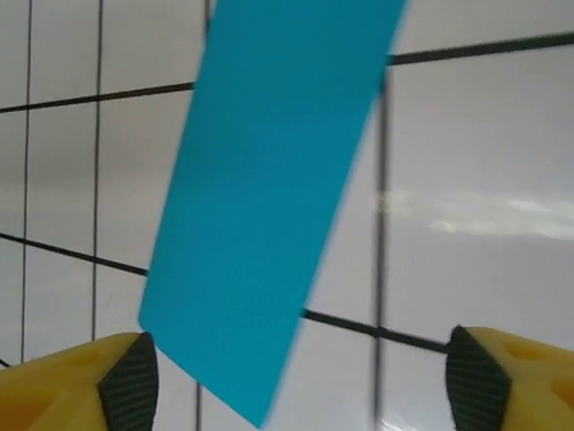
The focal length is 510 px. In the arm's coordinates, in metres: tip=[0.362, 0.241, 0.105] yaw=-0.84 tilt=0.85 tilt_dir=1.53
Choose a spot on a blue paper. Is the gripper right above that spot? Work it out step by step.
Blue paper: pixel (295, 57)
Where the gripper would land: (482, 291)
Offset right in the picture ≈ -0.071 m
Offset up in the picture ≈ 0.092 m
Picture right, in the arm's axes = (cos(yaw), sin(yaw)) = (cos(-0.84), sin(-0.84)) = (0.667, -0.745)
Picture up, in the arm's axes = (-sin(yaw), cos(yaw)) = (0.745, 0.667)
Move = offset right × picture right + offset up × picture up = -0.071 × (0.667, -0.745) + 0.092 × (0.745, 0.667) = (0.021, 0.114) m
New position = tip + move = (0.362, 0.241) + (0.021, 0.114) = (0.383, 0.355) m
Distance to move = √(0.021² + 0.114²) = 0.116 m
Lined up (within 0.02 m)? 0.116 ≥ 0.02, so no
